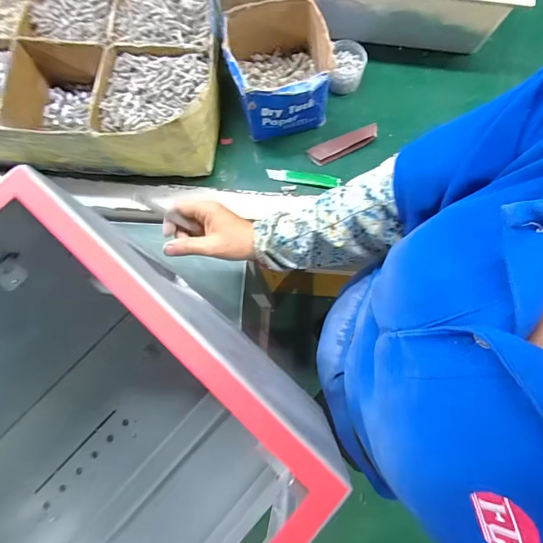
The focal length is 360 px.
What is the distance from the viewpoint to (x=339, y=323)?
1.473 feet

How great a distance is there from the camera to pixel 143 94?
50.1 cm

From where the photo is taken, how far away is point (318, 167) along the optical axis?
0.581 meters

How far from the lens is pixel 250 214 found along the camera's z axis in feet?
1.914

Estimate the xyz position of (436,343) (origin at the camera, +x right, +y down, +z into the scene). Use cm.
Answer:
(10.3, 4.4, 21.4)

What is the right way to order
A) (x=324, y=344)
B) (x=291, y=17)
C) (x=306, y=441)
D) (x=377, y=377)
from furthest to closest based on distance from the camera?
1. (x=291, y=17)
2. (x=324, y=344)
3. (x=377, y=377)
4. (x=306, y=441)

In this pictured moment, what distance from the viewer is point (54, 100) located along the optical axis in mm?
589

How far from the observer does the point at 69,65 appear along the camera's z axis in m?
0.566

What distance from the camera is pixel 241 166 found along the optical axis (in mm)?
587

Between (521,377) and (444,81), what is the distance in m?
0.611

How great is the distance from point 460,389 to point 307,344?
976 mm

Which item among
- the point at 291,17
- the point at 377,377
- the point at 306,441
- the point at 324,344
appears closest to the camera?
the point at 306,441

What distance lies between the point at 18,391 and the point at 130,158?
1.139ft

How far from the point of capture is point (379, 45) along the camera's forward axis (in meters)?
0.624

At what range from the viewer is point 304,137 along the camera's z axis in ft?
1.958

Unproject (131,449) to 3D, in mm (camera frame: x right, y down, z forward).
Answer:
(-184, 241, 511)

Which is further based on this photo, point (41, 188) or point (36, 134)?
point (36, 134)

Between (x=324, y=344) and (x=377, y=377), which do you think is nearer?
(x=377, y=377)

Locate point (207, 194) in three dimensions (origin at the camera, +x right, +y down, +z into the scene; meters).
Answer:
(-0.095, -0.120, 0.582)

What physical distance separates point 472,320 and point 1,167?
2.334 ft

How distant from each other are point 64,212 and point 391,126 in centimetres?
53.4

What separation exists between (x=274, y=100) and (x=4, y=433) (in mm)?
583
